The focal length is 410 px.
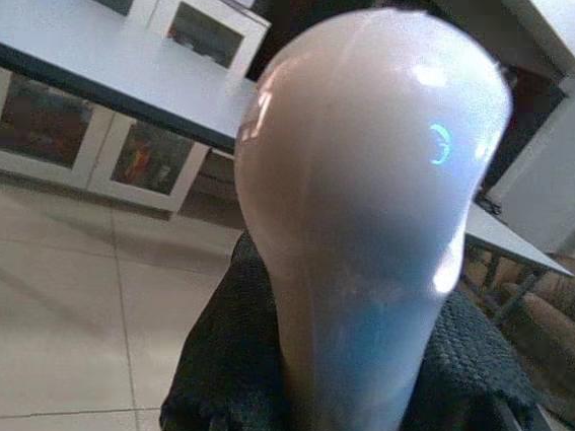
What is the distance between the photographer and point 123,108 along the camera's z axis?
48.4 centimetres

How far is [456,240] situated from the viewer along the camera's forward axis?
0.188 ft

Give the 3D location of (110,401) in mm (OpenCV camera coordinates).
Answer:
(-370, 388, 875)

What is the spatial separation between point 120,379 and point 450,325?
1004 mm

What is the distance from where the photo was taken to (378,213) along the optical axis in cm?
5.1

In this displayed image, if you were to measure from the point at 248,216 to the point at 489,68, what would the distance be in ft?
0.131

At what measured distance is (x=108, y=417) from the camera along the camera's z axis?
2.783 ft

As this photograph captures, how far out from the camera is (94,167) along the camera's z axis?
1346mm

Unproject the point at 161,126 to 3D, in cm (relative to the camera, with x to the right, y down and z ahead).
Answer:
(-15.7, -11.2, 52.2)

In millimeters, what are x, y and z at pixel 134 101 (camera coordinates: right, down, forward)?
(-178, -132, 484)

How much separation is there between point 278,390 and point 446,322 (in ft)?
0.087

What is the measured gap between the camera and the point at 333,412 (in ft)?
0.188

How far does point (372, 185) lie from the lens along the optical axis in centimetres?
5.0

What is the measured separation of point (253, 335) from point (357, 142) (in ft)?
0.100

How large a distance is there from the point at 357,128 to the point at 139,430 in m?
0.976

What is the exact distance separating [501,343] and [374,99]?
0.042 metres

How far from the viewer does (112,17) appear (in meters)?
0.812

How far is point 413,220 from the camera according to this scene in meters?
0.052
